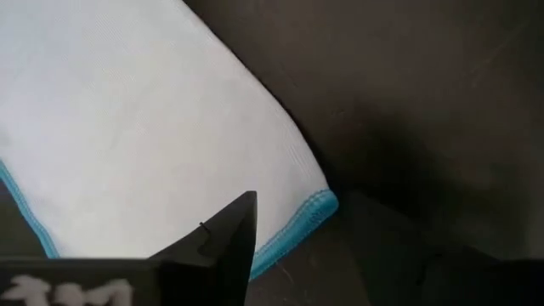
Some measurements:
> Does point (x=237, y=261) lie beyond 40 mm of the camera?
Yes
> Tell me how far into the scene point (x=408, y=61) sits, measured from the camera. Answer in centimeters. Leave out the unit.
11.1
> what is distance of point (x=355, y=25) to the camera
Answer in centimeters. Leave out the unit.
11.7
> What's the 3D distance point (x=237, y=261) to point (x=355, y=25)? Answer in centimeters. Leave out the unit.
10.4
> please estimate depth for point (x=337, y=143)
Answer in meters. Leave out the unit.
0.123
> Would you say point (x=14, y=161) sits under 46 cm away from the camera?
Yes
